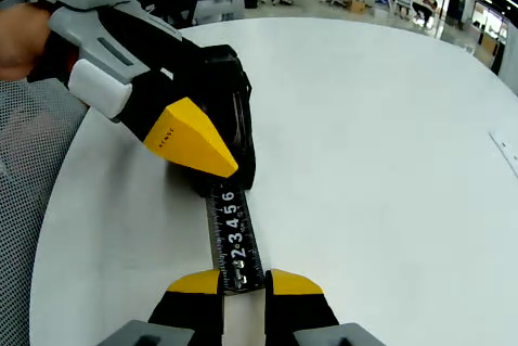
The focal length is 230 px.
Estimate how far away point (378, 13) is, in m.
3.12
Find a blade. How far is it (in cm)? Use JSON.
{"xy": [232, 239], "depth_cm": 12.1}
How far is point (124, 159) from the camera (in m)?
0.19
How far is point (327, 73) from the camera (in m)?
0.28
